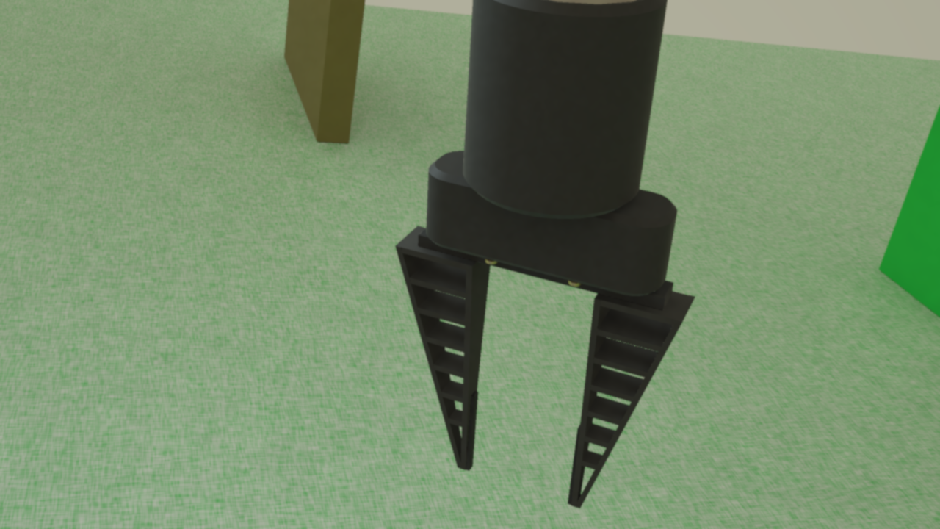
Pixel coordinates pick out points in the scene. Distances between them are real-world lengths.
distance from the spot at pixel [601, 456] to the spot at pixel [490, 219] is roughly 11.4 cm
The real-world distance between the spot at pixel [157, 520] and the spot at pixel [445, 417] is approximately 121.3 cm.
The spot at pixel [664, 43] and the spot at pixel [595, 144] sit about 478.0 cm from each other.
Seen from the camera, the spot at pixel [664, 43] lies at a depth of 493.8 cm.
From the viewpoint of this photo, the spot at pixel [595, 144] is 34.8 cm away.
